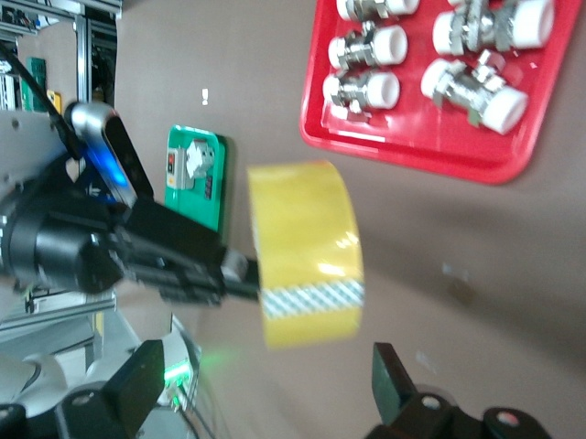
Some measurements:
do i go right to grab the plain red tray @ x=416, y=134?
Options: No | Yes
Yes
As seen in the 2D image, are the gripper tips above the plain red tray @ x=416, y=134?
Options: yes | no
no
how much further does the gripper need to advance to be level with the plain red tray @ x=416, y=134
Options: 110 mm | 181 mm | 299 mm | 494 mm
299 mm
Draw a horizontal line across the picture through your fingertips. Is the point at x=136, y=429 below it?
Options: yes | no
yes
